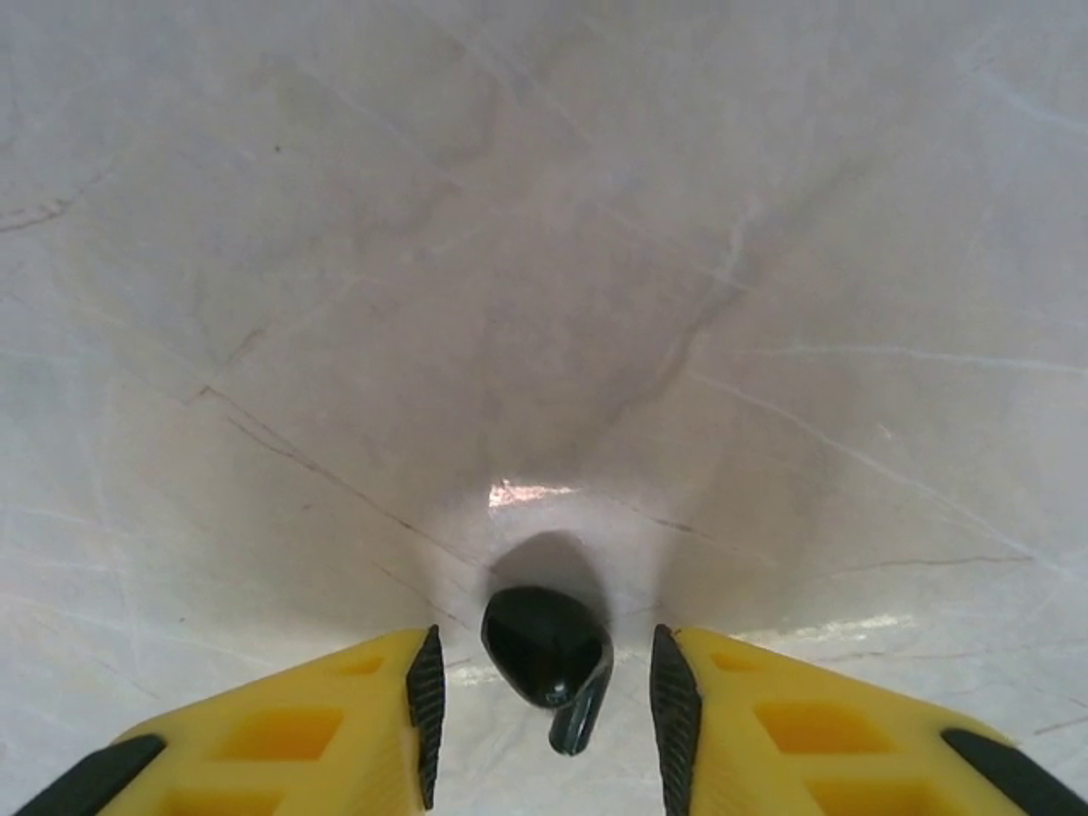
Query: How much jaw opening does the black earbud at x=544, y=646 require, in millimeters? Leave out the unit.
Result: 15
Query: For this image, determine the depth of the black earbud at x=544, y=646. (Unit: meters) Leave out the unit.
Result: 0.087
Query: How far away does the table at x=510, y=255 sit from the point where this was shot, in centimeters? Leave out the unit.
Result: 7.1
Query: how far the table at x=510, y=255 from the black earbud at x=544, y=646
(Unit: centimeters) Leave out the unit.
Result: 5.0
